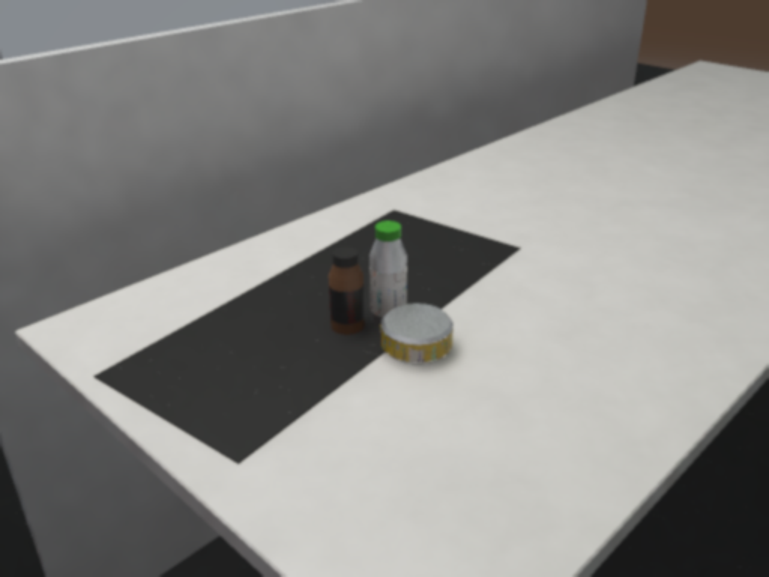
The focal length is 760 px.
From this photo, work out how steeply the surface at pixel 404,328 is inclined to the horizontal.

1°

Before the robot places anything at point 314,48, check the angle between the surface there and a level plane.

90°

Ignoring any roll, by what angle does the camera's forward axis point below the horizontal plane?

30°

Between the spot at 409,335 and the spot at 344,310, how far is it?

4 in

